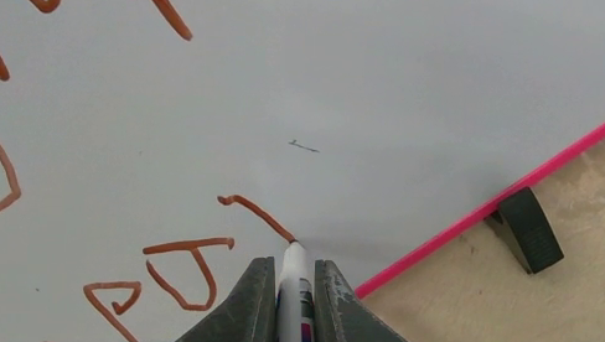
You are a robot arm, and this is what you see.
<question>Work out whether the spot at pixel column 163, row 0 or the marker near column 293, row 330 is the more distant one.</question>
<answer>The spot at pixel column 163, row 0.</answer>
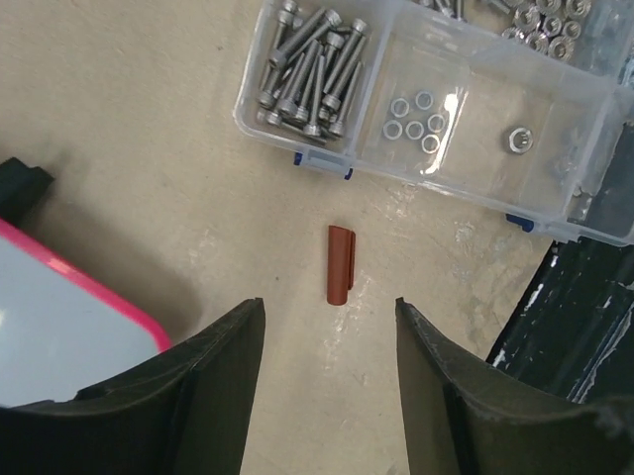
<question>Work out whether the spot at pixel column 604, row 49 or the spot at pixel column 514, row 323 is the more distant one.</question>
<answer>The spot at pixel column 514, row 323.</answer>
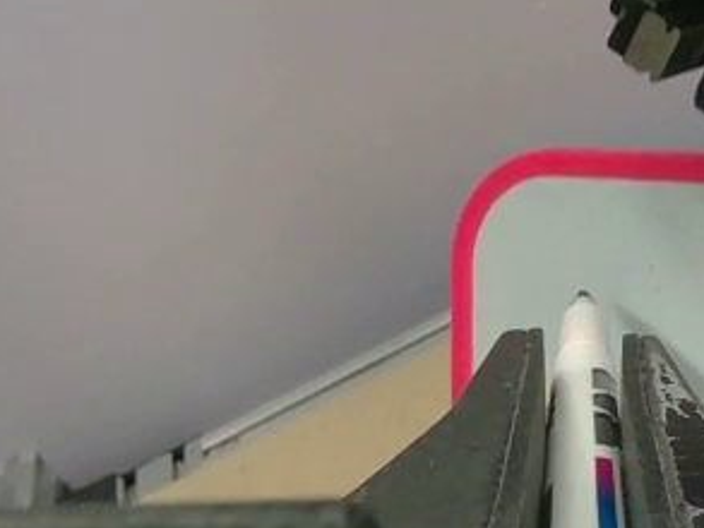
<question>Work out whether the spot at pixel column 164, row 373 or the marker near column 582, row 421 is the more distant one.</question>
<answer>The spot at pixel column 164, row 373.</answer>
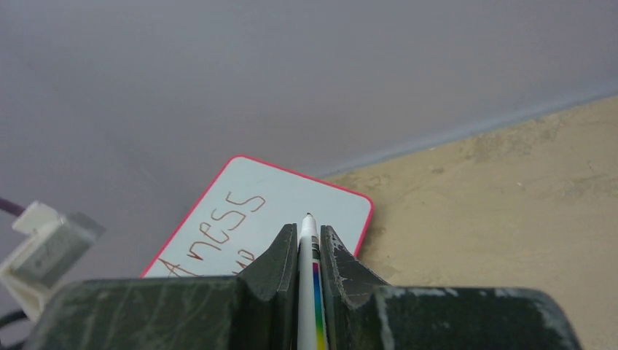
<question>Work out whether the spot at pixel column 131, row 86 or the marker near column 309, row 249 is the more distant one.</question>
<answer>The spot at pixel column 131, row 86.</answer>
